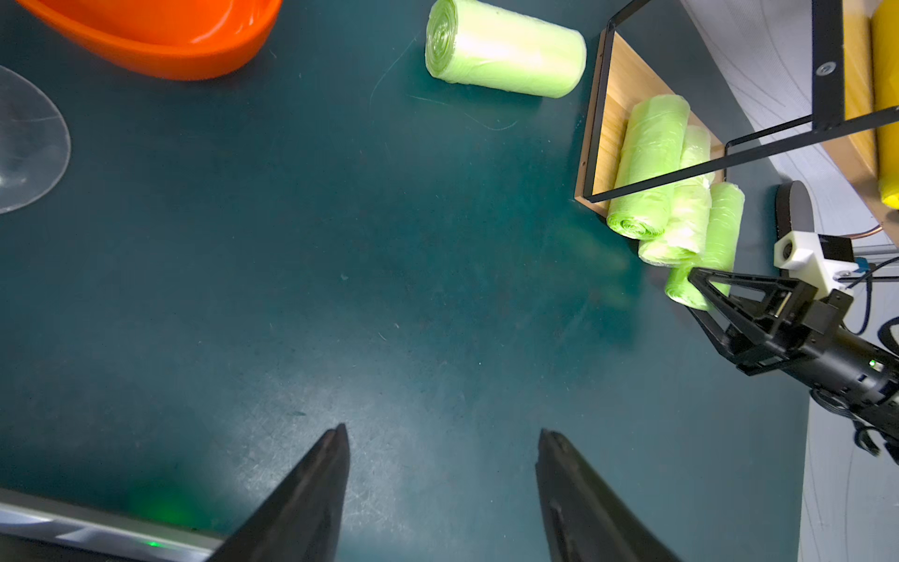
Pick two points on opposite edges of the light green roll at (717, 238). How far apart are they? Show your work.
Actual size ≈ 14.1 cm
Edges: (686, 304), (740, 190)
Size in pixels = √((740 − 686)² + (304 − 190)²) = 126 px
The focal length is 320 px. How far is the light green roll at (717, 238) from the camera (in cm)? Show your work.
Depth = focal length × actual size ÷ size in pixels = 320 × 14.1 ÷ 126 = 35.8 cm
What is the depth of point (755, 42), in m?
0.460
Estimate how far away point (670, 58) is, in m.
0.427
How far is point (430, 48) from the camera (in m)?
0.244
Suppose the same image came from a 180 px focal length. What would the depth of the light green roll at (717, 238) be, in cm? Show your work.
Depth = focal length × actual size ÷ size in pixels = 180 × 14.1 ÷ 126 = 20.1 cm
